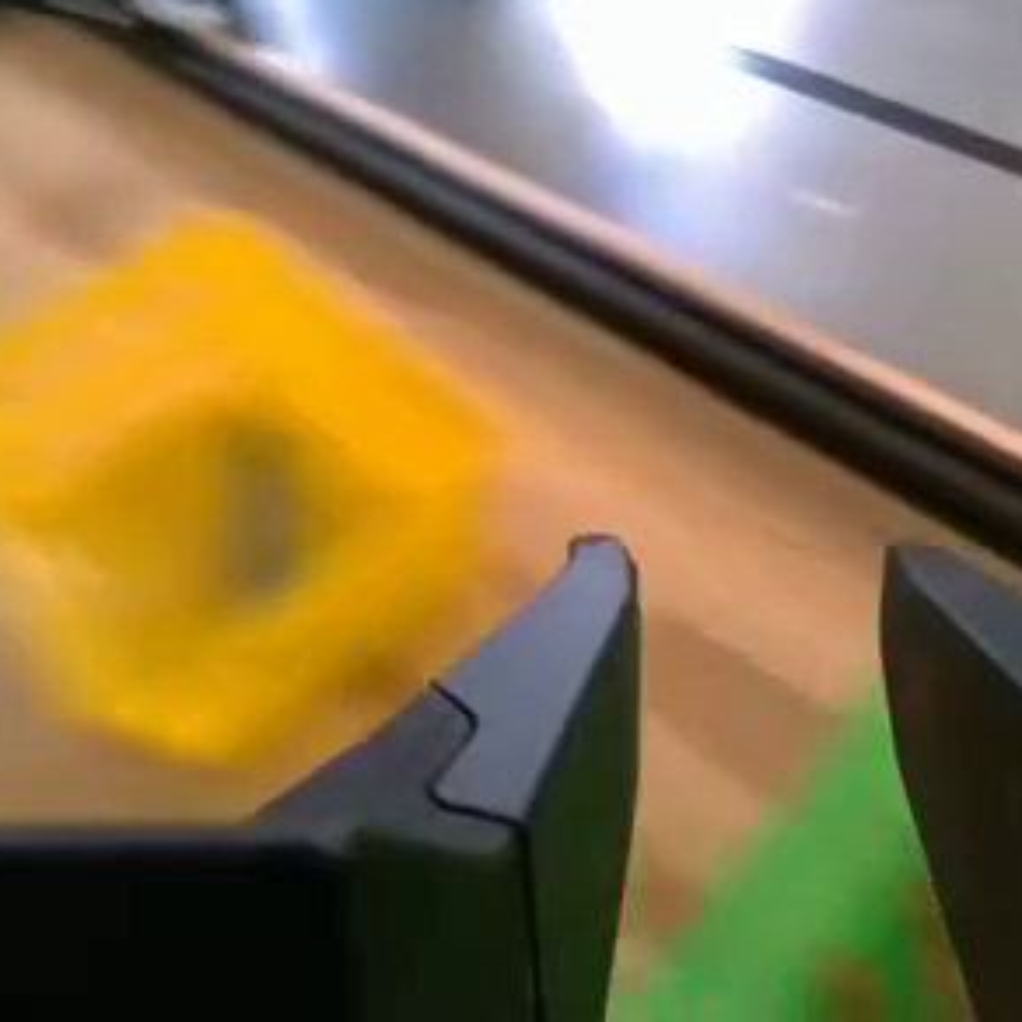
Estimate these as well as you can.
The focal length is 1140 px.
> The yellow square plastic bin seen at [201, 449] width?
11.4 cm.
> Along the viewing direction, how far away is the yellow square plastic bin seen at [201, 449]?
36.2 cm.
